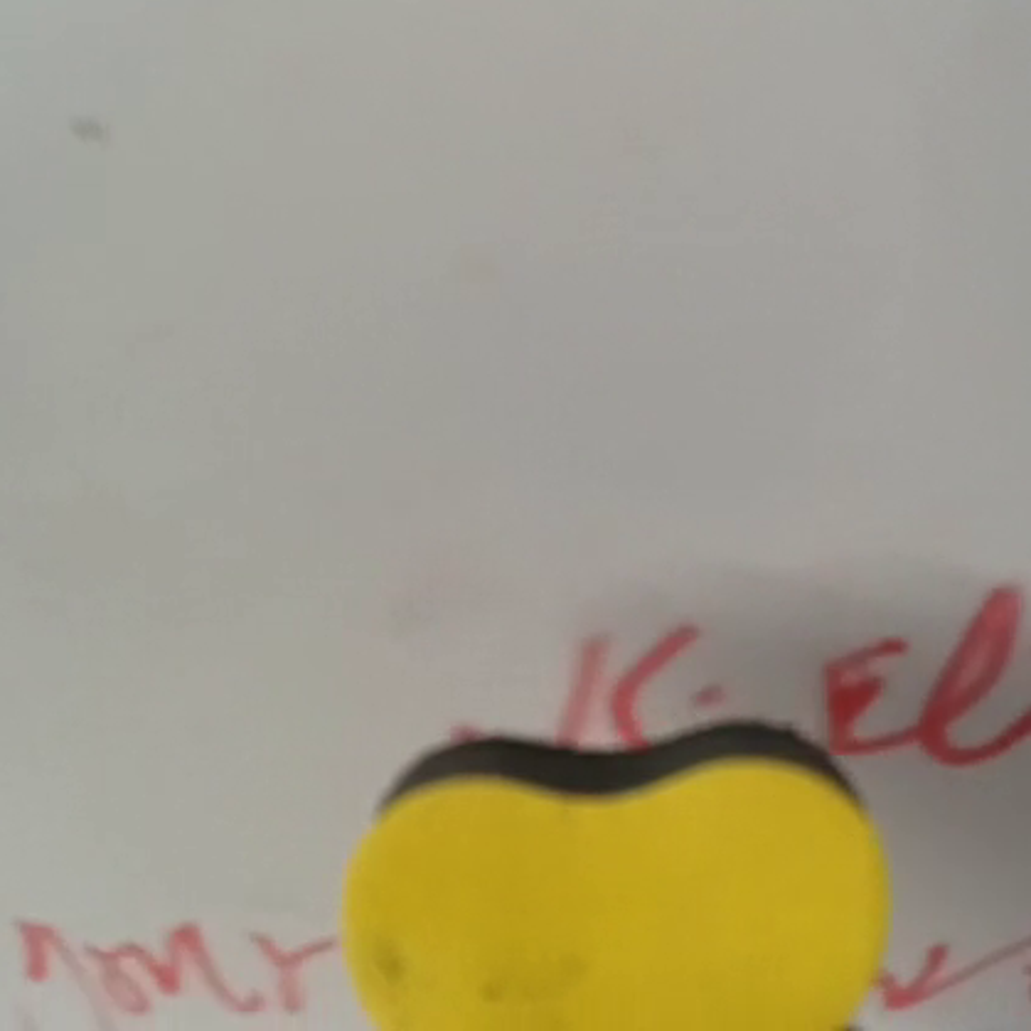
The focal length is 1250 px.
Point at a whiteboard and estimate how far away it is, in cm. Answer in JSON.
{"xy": [599, 298], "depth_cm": 13.7}
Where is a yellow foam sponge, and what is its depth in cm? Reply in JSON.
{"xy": [692, 882], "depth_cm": 7.9}
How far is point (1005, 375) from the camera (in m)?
0.141
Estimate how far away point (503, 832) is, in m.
0.081
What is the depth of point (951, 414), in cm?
14.3
